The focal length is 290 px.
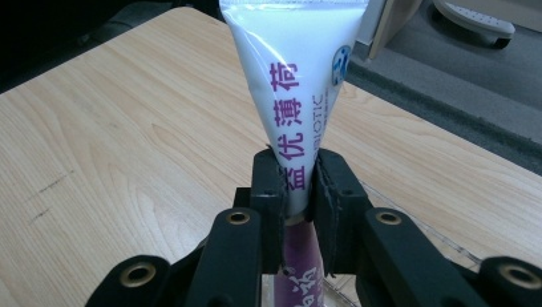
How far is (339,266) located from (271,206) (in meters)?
0.026

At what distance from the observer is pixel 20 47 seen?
1.083 metres

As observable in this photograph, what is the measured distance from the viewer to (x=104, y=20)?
1272 mm

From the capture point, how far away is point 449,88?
1203 millimetres

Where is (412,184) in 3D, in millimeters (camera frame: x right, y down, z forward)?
(125, 27, 254)

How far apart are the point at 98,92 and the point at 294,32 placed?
30.5 cm

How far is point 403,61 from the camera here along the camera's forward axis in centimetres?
129.9

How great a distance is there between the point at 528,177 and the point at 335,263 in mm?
282

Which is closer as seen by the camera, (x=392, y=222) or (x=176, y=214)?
(x=392, y=222)

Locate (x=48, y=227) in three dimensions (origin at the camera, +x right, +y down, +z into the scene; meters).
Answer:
(-0.173, 0.058, 0.221)

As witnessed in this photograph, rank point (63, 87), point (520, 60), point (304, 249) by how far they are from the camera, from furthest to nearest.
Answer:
point (520, 60), point (63, 87), point (304, 249)

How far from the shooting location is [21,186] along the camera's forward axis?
0.241 metres

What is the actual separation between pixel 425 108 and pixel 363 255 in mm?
1227

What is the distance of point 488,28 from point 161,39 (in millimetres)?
1536

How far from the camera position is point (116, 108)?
296 mm

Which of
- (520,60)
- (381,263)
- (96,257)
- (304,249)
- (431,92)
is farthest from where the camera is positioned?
(520,60)

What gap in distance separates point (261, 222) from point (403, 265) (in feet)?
0.107

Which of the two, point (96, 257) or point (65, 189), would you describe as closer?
point (96, 257)

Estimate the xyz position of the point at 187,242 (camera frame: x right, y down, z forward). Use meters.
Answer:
(-0.063, 0.068, 0.218)

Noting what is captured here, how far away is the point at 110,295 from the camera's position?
0.052 m

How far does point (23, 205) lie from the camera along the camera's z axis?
231 mm

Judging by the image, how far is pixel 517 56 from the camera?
134.0 cm

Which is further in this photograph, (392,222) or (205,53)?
(205,53)
